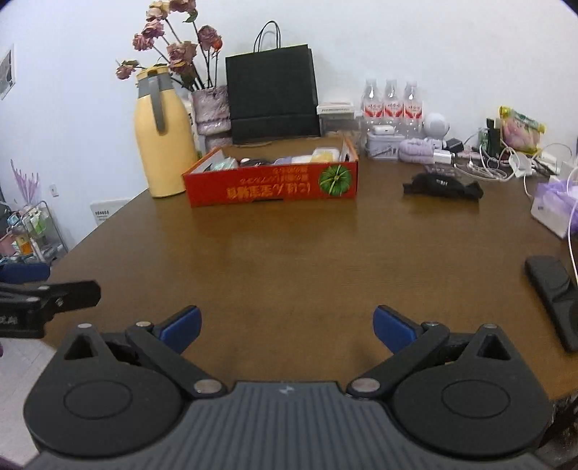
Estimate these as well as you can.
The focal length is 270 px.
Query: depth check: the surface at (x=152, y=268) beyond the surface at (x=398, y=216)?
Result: No.
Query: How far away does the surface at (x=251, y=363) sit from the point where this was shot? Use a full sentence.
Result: The depth of the surface at (x=251, y=363) is 0.218 metres.
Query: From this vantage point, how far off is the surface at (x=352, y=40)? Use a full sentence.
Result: Looking through the camera, the surface at (x=352, y=40) is about 0.592 metres away.
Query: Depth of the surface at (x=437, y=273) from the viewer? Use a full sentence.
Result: The distance from the camera to the surface at (x=437, y=273) is 0.286 metres.
